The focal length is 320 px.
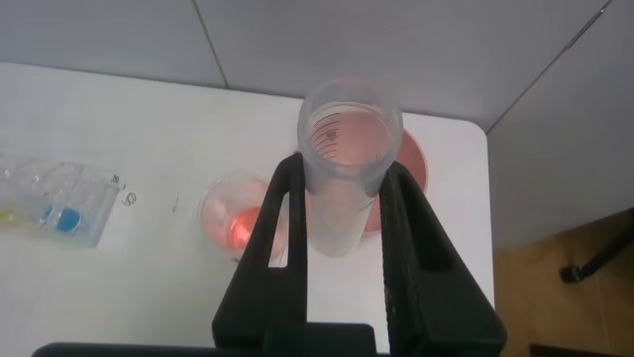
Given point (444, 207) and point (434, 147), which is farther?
point (434, 147)

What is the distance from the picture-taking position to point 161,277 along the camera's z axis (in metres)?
0.384

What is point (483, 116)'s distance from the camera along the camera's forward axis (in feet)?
1.476

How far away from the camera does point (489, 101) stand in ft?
1.379

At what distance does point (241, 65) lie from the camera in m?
0.441

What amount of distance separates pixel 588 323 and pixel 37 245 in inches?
55.01

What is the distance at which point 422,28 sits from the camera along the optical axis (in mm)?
338

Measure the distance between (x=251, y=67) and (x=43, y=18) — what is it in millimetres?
279

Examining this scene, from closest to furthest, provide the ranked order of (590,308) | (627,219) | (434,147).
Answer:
1. (434,147)
2. (590,308)
3. (627,219)

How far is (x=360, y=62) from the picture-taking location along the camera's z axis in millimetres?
399

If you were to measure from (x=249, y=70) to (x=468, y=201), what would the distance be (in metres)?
0.344

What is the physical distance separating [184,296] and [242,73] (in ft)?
0.992

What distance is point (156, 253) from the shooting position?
1.297ft

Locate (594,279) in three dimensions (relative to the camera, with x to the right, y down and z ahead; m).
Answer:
(0.920, 0.319, 1.045)

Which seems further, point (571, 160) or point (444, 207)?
point (571, 160)

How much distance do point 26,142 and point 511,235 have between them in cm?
110.4

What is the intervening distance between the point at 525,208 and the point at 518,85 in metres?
0.451

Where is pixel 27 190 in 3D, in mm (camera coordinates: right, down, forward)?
(-380, 12, 420)

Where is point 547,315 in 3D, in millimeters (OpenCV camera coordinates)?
(739, 425, 1010)

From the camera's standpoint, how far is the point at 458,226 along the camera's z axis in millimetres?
404

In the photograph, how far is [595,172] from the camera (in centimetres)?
54.0

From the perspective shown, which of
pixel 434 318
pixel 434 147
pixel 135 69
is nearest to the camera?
pixel 434 318

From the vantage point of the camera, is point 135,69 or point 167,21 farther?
point 135,69
